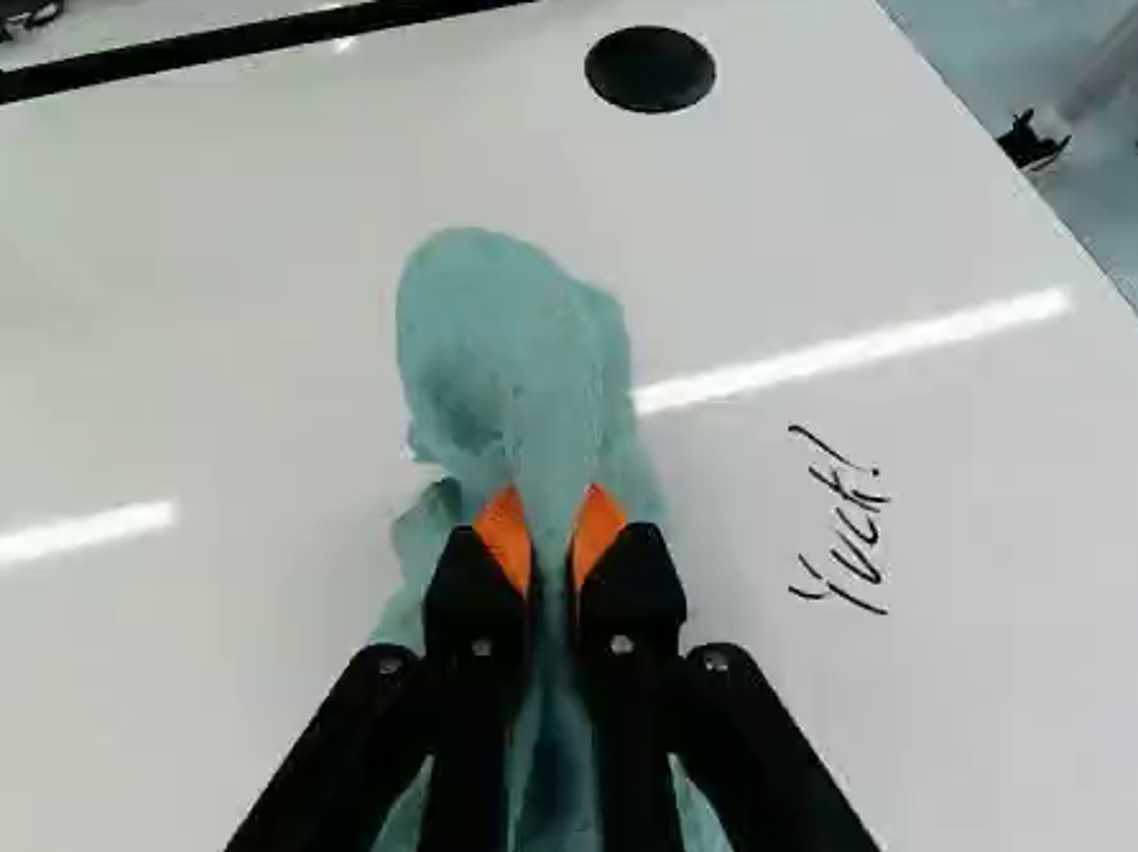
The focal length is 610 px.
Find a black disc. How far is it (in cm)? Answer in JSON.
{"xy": [639, 67], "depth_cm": 41.8}
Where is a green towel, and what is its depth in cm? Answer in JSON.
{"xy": [514, 353], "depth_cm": 15.2}
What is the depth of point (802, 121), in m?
0.396
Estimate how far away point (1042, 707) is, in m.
0.245
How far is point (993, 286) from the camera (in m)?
0.338
